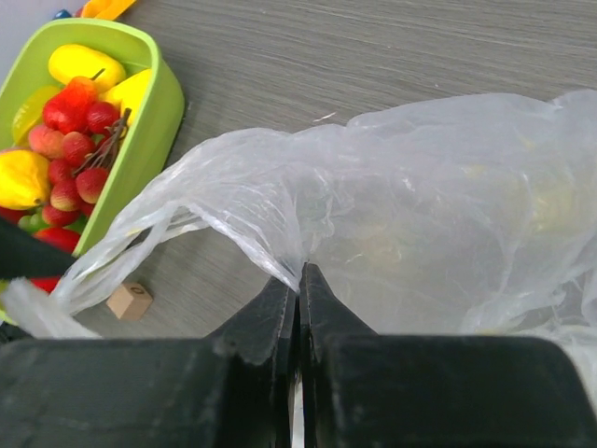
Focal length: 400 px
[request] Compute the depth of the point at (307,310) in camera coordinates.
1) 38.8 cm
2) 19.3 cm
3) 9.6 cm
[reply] 3) 9.6 cm
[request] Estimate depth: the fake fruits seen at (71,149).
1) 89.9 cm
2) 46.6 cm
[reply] 2) 46.6 cm
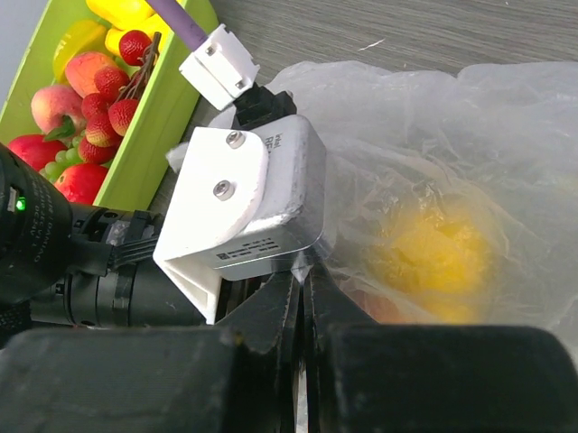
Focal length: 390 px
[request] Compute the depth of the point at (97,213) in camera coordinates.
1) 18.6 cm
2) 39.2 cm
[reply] 1) 18.6 cm
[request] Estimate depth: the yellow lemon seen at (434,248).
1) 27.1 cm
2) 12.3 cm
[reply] 1) 27.1 cm
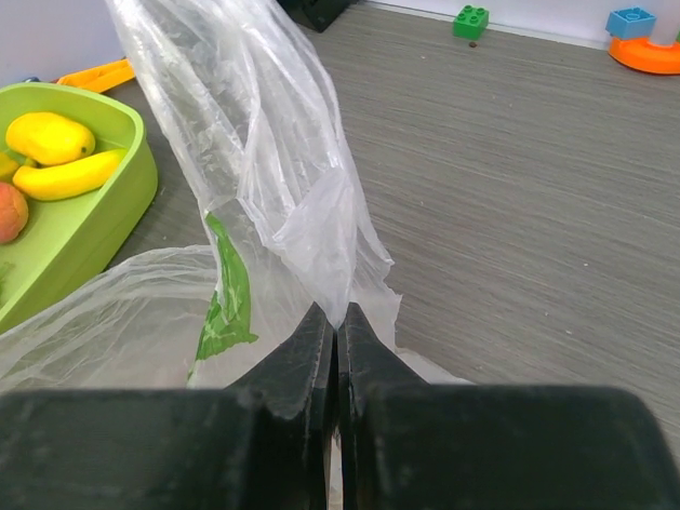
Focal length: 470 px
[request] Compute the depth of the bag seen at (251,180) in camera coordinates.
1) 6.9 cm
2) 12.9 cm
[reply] 2) 12.9 cm
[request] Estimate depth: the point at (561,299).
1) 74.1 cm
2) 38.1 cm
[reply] 2) 38.1 cm
